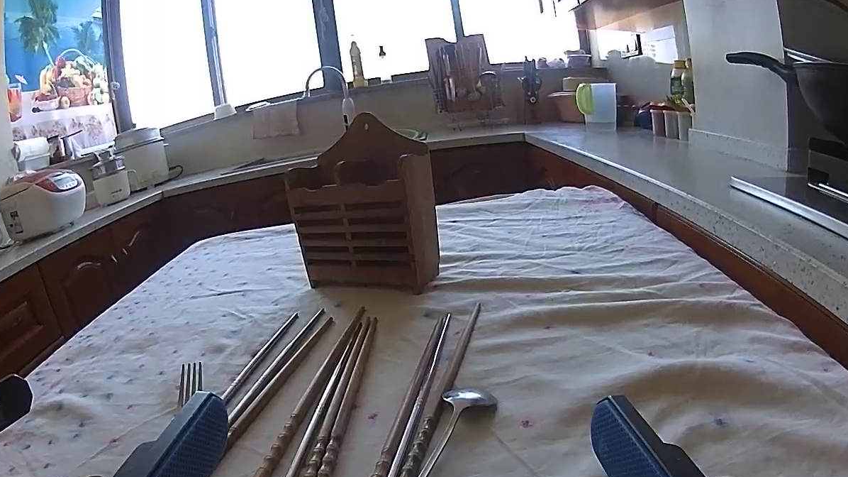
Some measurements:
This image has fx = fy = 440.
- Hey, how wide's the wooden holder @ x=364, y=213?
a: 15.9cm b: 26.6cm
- a
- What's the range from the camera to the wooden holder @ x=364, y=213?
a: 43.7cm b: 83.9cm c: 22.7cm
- a
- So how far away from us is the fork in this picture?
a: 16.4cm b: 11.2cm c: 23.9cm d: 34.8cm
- d
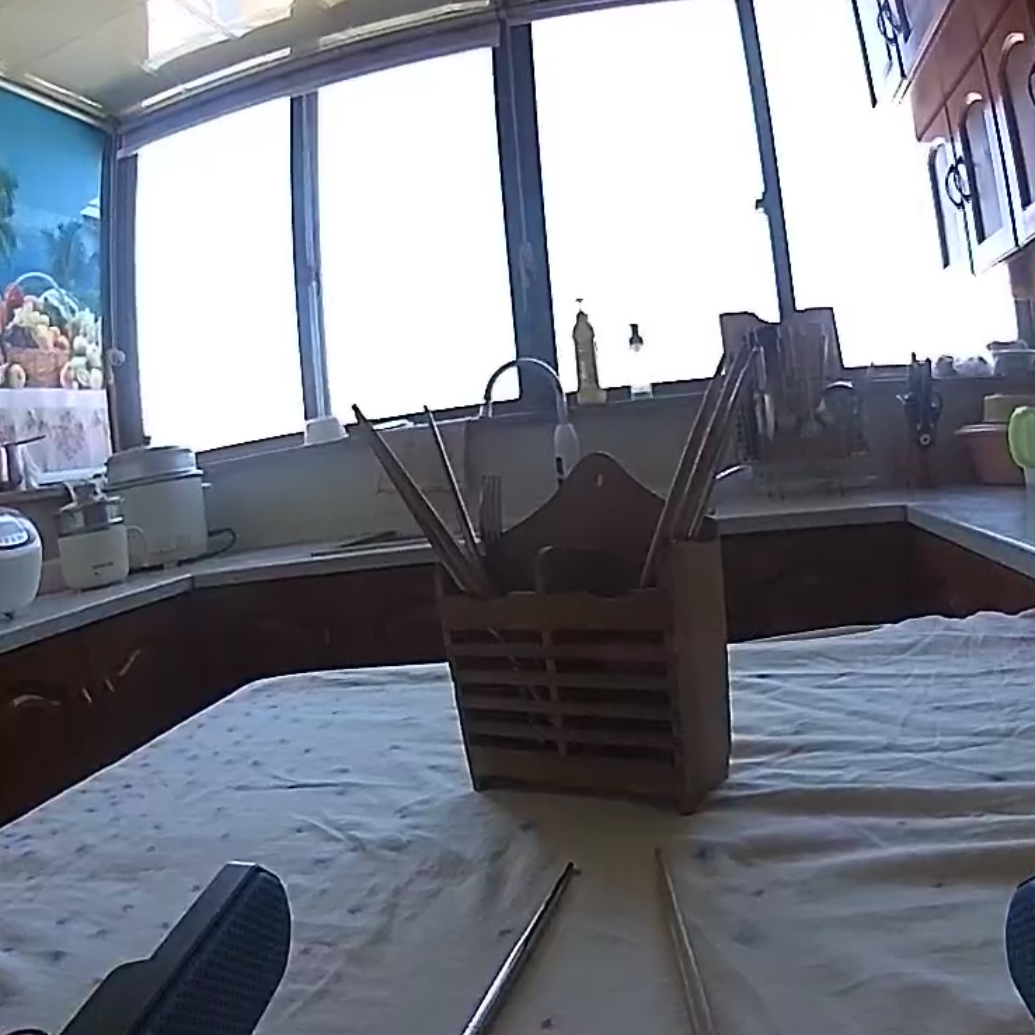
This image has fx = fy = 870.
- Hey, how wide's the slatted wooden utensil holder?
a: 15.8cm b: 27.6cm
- a
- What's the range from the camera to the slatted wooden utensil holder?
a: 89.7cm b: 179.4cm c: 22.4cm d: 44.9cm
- d
